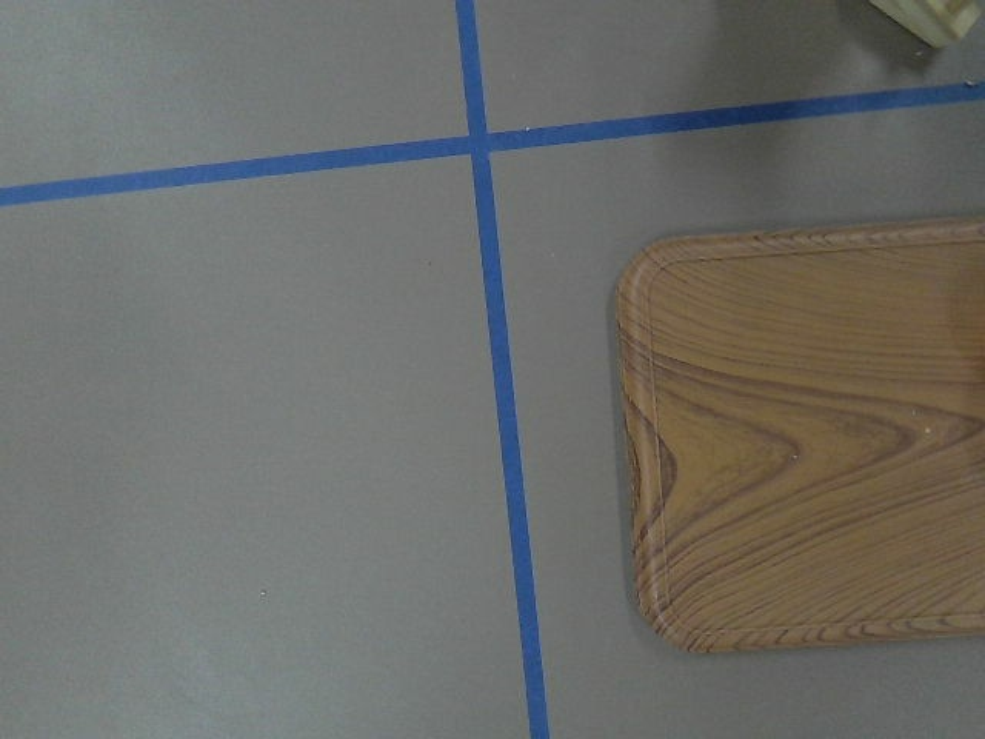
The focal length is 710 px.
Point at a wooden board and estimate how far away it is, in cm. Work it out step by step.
Position in the image: (805, 365)
Endpoints: (798, 231), (825, 642)
Apparent size = √((825 − 798)² + (642 − 231)²) = 412 px
Actual size ≈ 21.3 cm
Depth = focal length × actual size ÷ apparent size = 710 × 21.3 ÷ 412 = 36.7 cm
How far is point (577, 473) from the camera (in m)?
0.39
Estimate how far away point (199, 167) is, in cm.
39.1
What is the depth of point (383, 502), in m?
0.39
